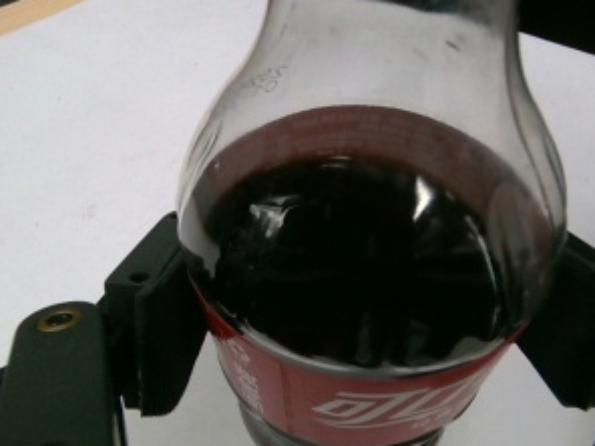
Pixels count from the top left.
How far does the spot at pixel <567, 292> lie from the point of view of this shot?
8.2 cm

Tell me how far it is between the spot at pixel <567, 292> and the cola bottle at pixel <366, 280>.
4.6 cm

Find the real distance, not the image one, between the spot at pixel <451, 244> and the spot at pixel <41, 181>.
28.1 cm

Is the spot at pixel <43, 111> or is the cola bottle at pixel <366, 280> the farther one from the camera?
The spot at pixel <43, 111>

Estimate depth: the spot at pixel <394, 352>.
6.6 cm

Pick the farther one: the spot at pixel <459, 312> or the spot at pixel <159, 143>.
The spot at pixel <159, 143>

